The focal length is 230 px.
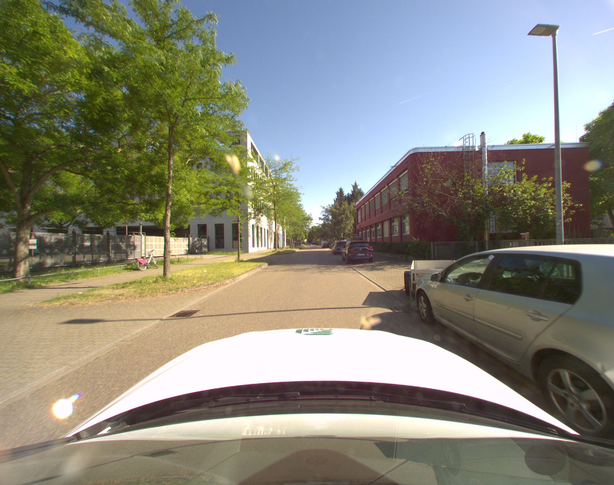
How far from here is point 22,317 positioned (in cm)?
502

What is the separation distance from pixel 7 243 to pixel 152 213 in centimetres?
727

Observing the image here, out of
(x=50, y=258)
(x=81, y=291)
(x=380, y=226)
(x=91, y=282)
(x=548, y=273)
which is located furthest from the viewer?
(x=380, y=226)

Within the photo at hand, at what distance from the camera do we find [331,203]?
196ft

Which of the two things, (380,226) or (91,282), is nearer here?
(91,282)

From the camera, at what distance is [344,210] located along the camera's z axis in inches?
2370

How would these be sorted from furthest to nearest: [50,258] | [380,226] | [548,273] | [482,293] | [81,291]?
[380,226], [50,258], [81,291], [482,293], [548,273]

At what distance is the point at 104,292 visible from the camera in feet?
24.3

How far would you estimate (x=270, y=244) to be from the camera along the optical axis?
172ft

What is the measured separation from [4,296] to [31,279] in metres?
2.36

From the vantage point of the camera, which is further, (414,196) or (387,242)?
(387,242)

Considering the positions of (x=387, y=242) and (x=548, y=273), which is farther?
(x=387, y=242)

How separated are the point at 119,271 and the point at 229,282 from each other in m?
7.25

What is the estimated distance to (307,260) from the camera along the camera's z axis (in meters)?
19.5

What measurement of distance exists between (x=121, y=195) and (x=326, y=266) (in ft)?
40.9

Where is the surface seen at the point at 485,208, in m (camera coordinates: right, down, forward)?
(11.33, -2.07, 15.00)

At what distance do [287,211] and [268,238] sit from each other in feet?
58.3

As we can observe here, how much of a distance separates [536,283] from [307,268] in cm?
1170

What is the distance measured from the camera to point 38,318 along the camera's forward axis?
497 cm

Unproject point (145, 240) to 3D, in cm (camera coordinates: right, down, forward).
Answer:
(-1593, -6, 2205)

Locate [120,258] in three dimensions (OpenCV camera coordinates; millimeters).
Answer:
(-15804, 1409, 19026)

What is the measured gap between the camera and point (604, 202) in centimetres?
2393

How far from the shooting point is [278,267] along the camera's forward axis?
1446cm
